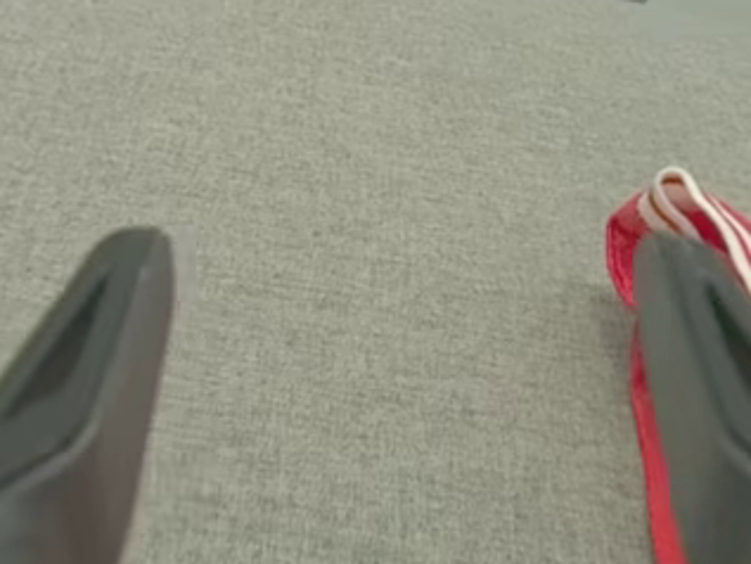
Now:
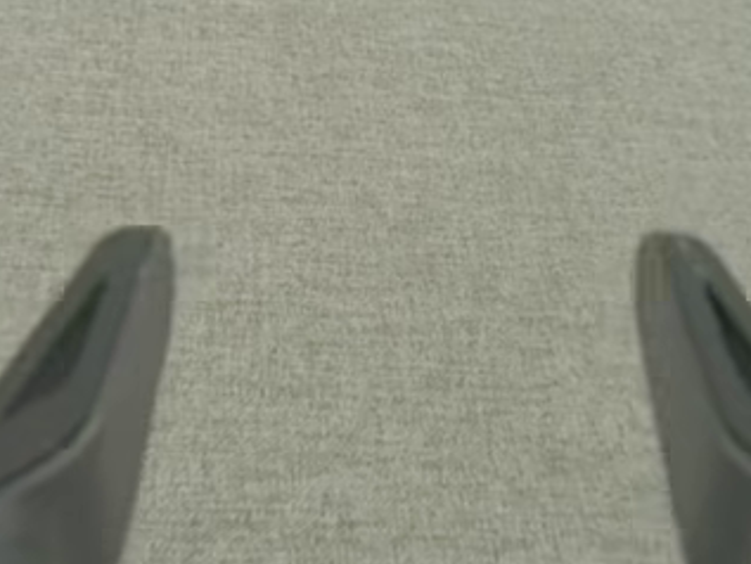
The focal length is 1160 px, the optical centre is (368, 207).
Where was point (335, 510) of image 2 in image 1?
[459, 403]
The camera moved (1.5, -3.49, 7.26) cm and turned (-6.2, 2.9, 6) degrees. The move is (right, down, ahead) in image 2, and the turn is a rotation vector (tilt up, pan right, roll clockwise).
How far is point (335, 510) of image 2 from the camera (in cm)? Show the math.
Same point in image 1: (459, 403)
Lens distortion: small
With the camera's turn undone = (459, 403) rotated by (6.2, -2.9, -6) degrees = (413, 268)
Disparity in y = 268 − 510 = -242 px
Pixels from centre = 268 − 207 = 61 px
Depth = (focal length × move down − pixels from centre × move ahead) / disparity = (1160 × (-3.49) − 61 × 7.26) / (-242) = (-4048.4 − 442.86) / (-242) = -4491.26 / (-242) = 18.6 cm
